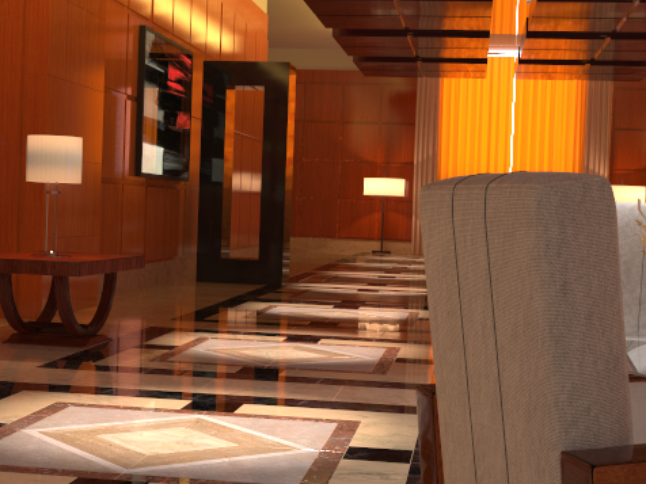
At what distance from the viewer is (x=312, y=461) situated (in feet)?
13.9

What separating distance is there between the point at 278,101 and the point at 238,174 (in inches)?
132

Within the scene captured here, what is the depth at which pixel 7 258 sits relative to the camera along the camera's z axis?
22.8 ft

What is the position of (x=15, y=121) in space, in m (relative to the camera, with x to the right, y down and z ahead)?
(-2.24, -0.88, 8.70)

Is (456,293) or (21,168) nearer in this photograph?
(456,293)

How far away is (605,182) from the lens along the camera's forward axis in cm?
171

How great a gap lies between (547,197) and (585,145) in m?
23.1

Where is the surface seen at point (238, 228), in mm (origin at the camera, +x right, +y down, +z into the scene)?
(-1186, -189, 16754)

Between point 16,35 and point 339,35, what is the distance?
8.53 m

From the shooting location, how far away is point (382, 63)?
774 inches

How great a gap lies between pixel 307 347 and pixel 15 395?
2608 mm

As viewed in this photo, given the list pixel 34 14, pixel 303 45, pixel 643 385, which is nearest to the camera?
pixel 643 385

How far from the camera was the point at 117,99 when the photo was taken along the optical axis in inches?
428

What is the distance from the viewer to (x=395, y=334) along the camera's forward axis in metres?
8.69

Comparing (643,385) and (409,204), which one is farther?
(409,204)

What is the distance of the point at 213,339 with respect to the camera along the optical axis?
25.9 feet

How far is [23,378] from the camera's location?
5.88m

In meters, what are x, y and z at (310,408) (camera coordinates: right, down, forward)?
(-0.06, 0.74, 5.35)

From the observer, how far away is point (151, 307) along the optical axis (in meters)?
10.1

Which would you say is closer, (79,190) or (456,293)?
(456,293)

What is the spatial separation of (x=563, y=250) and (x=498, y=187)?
0.60ft

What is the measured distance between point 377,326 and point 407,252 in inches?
618

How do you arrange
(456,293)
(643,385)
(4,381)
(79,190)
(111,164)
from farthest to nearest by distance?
1. (111,164)
2. (79,190)
3. (4,381)
4. (643,385)
5. (456,293)
